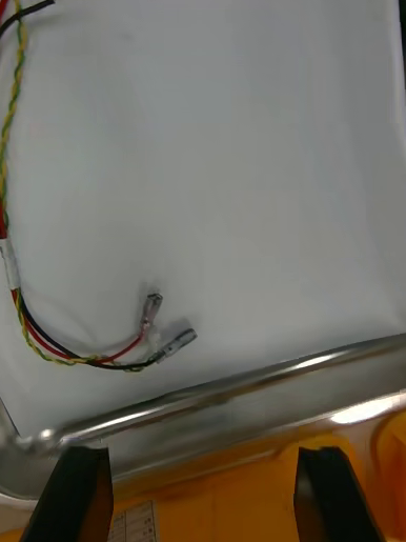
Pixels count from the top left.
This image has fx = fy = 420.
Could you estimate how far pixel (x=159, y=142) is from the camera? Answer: About 16.3 cm from the camera.
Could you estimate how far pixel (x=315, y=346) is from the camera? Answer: About 20.7 cm from the camera.
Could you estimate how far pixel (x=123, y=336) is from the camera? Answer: About 19.7 cm from the camera.
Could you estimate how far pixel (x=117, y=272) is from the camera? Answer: About 18.4 cm from the camera.
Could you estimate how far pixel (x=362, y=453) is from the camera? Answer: About 24.4 cm from the camera.
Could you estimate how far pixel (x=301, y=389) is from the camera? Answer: About 20.0 cm from the camera.
